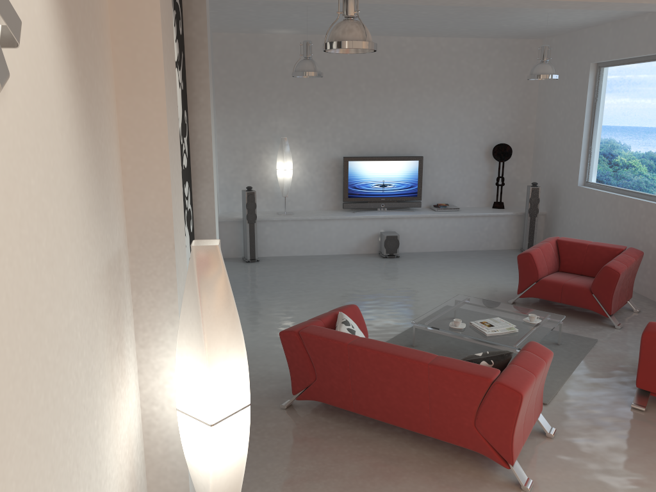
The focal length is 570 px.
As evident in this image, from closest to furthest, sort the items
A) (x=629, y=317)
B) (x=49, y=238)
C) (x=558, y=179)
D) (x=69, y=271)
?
1. (x=49, y=238)
2. (x=69, y=271)
3. (x=629, y=317)
4. (x=558, y=179)

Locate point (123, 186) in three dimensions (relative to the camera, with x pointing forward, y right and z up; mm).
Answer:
(2417, -871, 255)

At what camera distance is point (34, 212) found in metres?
1.43

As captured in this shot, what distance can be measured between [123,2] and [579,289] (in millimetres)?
5679

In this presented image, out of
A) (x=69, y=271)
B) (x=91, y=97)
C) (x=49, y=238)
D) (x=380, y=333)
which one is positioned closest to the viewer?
(x=49, y=238)

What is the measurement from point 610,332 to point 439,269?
9.34 ft

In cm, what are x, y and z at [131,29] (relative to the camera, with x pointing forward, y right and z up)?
(228, -79, 87)

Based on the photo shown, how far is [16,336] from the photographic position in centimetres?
130

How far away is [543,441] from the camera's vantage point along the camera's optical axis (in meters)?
4.07

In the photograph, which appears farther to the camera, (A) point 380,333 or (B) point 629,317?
(B) point 629,317

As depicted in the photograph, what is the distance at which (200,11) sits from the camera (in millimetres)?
4875

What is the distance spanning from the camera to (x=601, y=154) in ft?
27.3

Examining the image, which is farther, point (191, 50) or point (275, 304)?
point (275, 304)

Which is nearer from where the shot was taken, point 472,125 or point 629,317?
point 629,317

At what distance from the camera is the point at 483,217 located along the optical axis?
958 cm

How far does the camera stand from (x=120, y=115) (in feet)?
7.71

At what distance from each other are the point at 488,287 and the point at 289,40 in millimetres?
4956

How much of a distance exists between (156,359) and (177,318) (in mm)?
221

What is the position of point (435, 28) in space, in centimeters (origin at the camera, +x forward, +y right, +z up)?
(841, 160, 322)

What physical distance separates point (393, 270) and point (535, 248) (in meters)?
2.25

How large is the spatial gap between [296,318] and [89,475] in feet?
15.4

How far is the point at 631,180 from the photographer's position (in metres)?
7.66

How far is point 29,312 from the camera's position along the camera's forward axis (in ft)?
4.53
